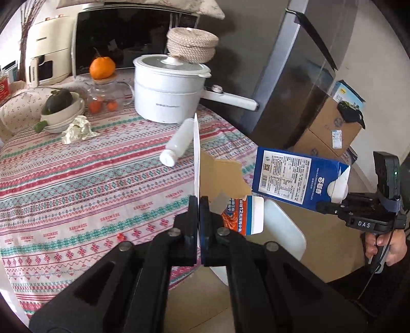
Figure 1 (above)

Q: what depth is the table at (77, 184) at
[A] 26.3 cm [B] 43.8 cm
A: [A]
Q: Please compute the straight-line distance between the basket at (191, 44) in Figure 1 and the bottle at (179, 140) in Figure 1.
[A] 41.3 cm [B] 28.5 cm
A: [B]
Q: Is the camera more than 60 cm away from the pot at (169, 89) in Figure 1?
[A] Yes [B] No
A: [B]
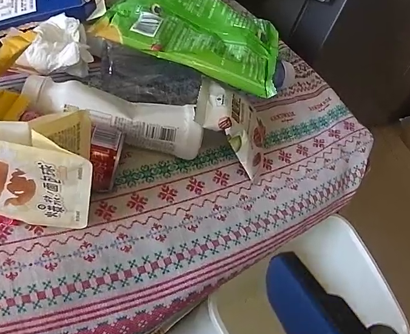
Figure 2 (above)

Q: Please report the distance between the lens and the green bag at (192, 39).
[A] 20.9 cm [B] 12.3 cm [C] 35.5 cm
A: [C]
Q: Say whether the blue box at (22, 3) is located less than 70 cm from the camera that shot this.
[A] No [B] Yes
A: [B]
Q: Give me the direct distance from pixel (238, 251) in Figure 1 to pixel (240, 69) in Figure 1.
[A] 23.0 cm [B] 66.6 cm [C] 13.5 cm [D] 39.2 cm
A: [B]
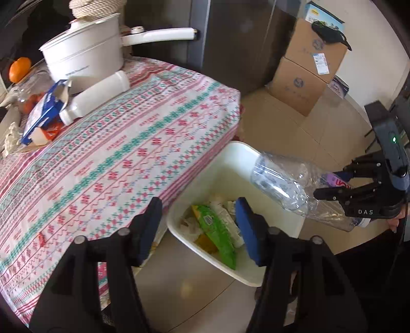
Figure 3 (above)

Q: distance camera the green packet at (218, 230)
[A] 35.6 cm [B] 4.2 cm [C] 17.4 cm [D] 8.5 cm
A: [A]
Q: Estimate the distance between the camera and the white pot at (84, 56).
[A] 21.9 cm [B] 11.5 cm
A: [A]
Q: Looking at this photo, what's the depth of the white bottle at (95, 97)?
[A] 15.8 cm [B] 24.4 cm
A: [B]
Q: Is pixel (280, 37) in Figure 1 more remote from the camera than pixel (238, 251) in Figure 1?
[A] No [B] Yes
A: [B]
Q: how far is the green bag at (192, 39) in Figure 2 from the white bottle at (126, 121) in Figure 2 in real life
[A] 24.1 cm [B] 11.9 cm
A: [B]
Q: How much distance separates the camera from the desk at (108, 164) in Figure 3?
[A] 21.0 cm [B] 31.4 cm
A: [A]
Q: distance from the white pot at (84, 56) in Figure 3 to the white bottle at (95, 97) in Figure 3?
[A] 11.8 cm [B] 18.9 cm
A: [A]
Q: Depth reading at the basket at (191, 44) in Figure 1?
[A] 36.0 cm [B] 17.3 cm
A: [A]
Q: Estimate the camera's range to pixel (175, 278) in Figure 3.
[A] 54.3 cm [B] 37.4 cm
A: [B]
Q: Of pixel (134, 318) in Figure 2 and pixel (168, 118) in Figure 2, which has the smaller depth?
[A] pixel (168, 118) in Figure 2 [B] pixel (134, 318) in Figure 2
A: [B]
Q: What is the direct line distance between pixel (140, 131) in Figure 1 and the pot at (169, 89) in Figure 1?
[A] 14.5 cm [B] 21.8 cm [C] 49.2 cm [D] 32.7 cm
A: [A]
